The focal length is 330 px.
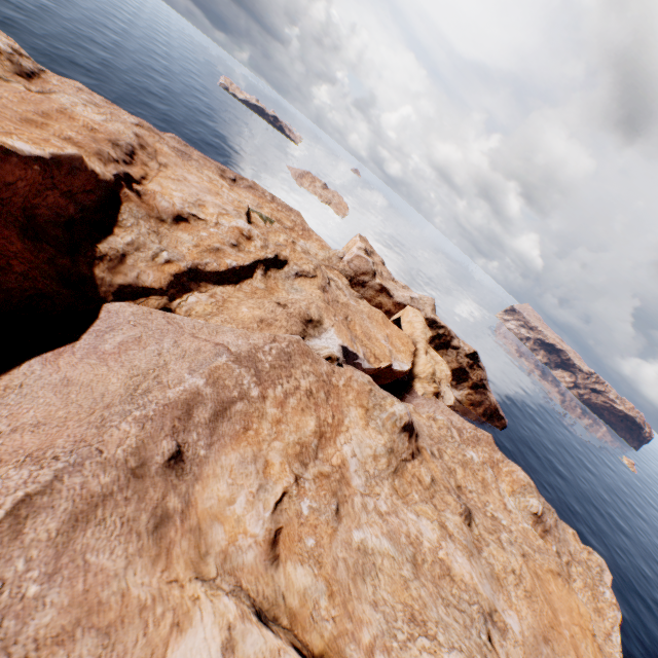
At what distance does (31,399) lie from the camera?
1495cm

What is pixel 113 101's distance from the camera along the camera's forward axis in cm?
6694

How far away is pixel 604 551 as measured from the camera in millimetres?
63750

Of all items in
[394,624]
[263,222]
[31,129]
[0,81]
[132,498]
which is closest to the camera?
[132,498]

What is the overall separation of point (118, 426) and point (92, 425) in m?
1.27

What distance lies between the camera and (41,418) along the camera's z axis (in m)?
14.3

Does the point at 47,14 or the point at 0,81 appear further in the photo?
the point at 47,14

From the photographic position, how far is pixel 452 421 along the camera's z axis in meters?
45.3

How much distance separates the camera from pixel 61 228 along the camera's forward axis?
20703 millimetres

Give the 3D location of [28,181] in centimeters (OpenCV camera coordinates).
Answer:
(-1565, -768, 1712)

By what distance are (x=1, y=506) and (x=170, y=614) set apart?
21.3ft

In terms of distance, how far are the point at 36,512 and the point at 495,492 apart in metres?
36.0

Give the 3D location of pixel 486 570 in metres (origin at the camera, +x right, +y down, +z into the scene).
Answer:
(11.14, 17.01, 23.22)

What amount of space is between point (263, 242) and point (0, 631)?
3436 centimetres

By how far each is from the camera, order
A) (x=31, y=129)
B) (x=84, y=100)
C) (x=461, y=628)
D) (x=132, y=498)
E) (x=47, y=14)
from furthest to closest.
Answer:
1. (x=47, y=14)
2. (x=84, y=100)
3. (x=31, y=129)
4. (x=461, y=628)
5. (x=132, y=498)

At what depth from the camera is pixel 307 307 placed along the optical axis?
3200cm

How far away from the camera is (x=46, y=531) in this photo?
10.6 metres

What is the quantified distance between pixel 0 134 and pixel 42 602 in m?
20.9

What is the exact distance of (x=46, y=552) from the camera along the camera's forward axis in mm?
10305

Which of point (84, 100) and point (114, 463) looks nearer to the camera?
point (114, 463)

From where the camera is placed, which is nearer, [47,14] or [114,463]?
[114,463]

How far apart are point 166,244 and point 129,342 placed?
40.9ft

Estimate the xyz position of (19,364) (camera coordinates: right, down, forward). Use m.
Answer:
(-15.02, 1.72, 15.95)
